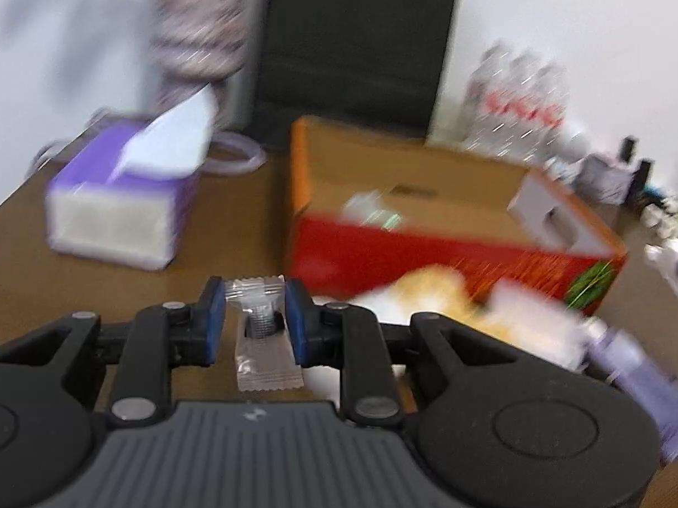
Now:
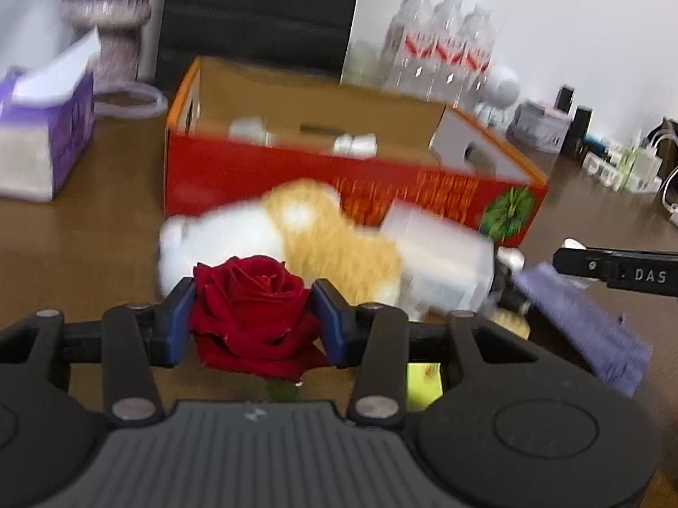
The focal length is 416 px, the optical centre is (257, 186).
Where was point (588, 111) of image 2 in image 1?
[649, 163]
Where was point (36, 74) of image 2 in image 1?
[146, 135]
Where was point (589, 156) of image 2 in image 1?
[648, 208]
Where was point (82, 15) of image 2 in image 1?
[175, 62]
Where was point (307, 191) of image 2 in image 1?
[434, 279]
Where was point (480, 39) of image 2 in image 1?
[555, 94]
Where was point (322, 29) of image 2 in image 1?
[413, 86]
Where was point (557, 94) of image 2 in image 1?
[620, 144]
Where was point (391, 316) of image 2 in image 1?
on the gripper
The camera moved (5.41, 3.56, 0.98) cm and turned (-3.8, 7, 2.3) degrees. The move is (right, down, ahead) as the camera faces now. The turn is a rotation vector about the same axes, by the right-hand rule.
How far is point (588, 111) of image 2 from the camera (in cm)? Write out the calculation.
Same point in image 1: (649, 163)
Lens distortion: too large to triangulate
Depth by eye ≈ 63.5 cm
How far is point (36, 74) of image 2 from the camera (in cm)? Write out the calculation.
Same point in image 1: (146, 135)
Lens distortion: too large to triangulate
Depth by eye ≈ 30.5 cm
